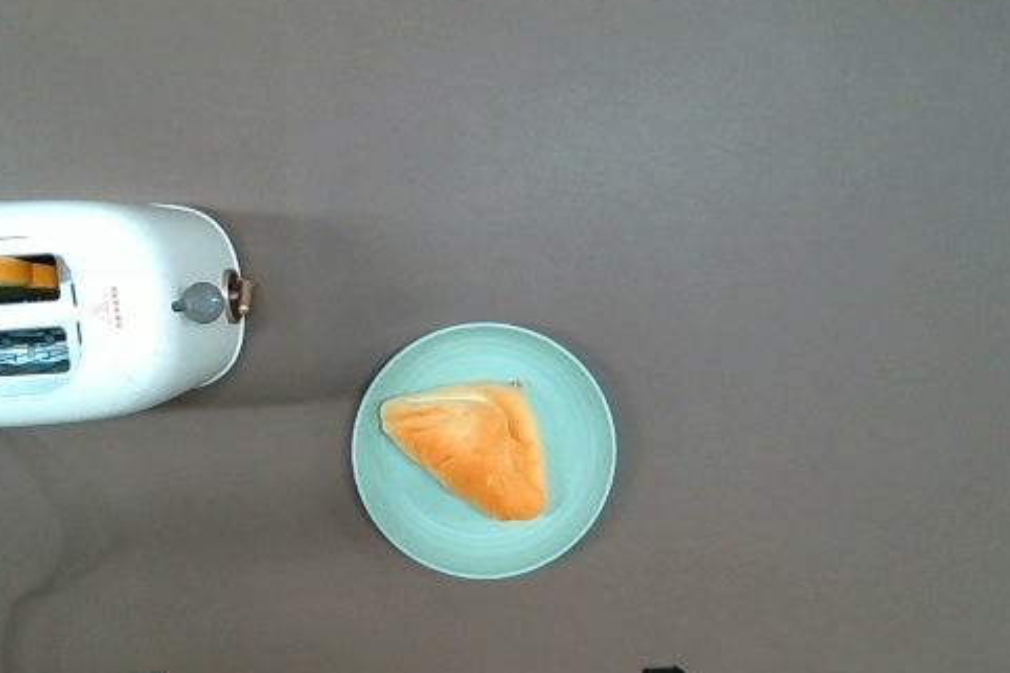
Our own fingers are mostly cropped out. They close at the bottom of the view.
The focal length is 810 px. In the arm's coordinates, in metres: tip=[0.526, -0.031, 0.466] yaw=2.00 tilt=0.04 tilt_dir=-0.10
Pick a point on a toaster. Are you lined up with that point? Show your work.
Toaster: pixel (15, 310)
Spot straight below the gripper: (466, 356)
Gap right in the picture ≈ -0.254 m
Gap up in the picture ≈ 0.053 m
Picture right, in the arm's axes = (cos(yaw), sin(yaw)) = (cos(2.00), sin(2.00)) = (-0.416, 0.909)
Picture up, in the arm's axes = (-sin(yaw), cos(yaw)) = (-0.909, -0.416)
Move = gap right × picture right + gap up × picture up = -0.254 × (-0.416, 0.909) + 0.053 × (-0.909, -0.416) = (0.057, -0.253) m
New position = tip + move = (0.526, -0.031) + (0.057, -0.253) = (0.583, -0.284) m
Distance to move = √(0.057² + (-0.253)²) = 0.259 m
Lined up (within 0.02 m)? 0.259 ≥ 0.02, so no
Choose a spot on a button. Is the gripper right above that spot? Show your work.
Button: pixel (203, 302)
Spot straight below the gripper: (466, 356)
Gap right in the picture ≈ -0.149 m
Gap up in the picture ≈ 0.054 m
Picture right, in the arm's axes = (cos(yaw), sin(yaw)) = (cos(2.00), sin(2.00)) = (-0.416, 0.909)
Picture up, in the arm's axes = (-sin(yaw), cos(yaw)) = (-0.909, -0.416)
Move = gap right × picture right + gap up × picture up = -0.149 × (-0.416, 0.909) + 0.054 × (-0.909, -0.416) = (0.013, -0.158) m
New position = tip + move = (0.526, -0.031) + (0.013, -0.158) = (0.539, -0.189) m
Distance to move = √(0.013² + (-0.158)²) = 0.159 m
Lined up (within 0.02 m)? 0.159 ≥ 0.02, so no
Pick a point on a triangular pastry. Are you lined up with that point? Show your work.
Triangular pastry: pixel (473, 446)
Spot straight below the gripper: (466, 356)
Gap right in the picture ≈ 0.004 m
Gap up in the picture ≈ -0.060 m
Picture right, in the arm's axes = (cos(yaw), sin(yaw)) = (cos(2.00), sin(2.00)) = (-0.416, 0.909)
Picture up, in the arm's axes = (-sin(yaw), cos(yaw)) = (-0.909, -0.416)
Move = gap right × picture right + gap up × picture up = 0.004 × (-0.416, 0.909) + (-0.060) × (-0.909, -0.416) = (0.053, 0.029) m
New position = tip + move = (0.526, -0.031) + (0.053, 0.029) = (0.579, -0.002) m
Distance to move = √(0.053² + 0.029²) = 0.060 m
Lined up (within 0.02 m)? 0.060 ≥ 0.02, so no
